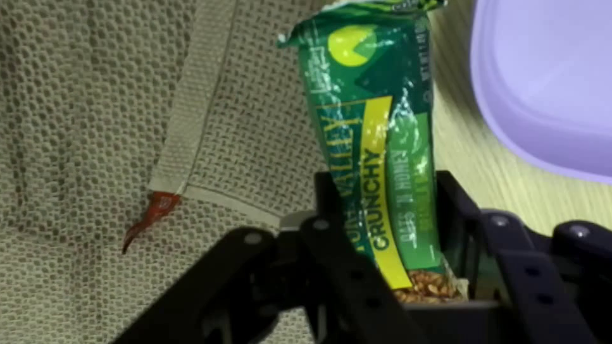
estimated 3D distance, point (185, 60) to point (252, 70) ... 31 mm
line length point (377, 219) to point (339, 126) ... 34 mm
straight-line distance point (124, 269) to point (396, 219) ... 175 mm
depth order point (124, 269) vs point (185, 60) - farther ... point (124, 269)
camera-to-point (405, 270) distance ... 158 mm
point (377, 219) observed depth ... 152 mm
